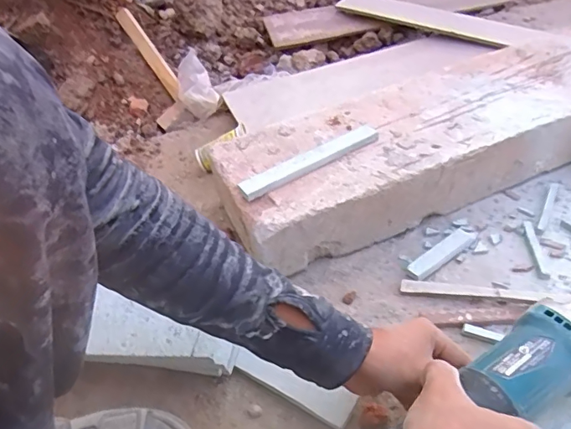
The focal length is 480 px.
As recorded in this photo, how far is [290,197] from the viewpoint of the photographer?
58.2 cm

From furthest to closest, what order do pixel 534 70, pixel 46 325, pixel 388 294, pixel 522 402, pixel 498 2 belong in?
pixel 498 2 → pixel 534 70 → pixel 388 294 → pixel 522 402 → pixel 46 325

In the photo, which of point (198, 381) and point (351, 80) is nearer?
point (198, 381)

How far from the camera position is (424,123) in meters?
0.672

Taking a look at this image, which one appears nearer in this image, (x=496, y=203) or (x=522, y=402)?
(x=522, y=402)

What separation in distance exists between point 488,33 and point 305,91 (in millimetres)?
426

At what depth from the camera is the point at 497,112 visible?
26.38 inches

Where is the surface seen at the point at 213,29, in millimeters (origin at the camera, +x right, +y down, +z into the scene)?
(-159, -405, 1061)

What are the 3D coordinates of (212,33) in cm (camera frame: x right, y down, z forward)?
(-16.1, -39.7, 106.1)

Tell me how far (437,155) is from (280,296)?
0.339 metres

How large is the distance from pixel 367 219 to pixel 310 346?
25.4cm

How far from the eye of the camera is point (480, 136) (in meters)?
0.631

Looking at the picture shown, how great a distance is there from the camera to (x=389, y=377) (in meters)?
0.390

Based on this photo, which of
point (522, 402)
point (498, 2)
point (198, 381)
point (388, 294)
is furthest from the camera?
point (498, 2)

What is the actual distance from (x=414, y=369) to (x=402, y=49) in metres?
0.814

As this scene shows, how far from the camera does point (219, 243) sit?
14.82 inches

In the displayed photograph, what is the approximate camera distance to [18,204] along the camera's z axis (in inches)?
6.71

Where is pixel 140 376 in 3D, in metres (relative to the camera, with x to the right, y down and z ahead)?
(-0.162, 0.180, 0.538)

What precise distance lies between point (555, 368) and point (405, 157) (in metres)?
0.325

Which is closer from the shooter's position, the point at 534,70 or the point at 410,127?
the point at 410,127

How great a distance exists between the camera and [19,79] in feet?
0.563

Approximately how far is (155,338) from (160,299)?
167 millimetres

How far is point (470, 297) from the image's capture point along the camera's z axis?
56.2 cm
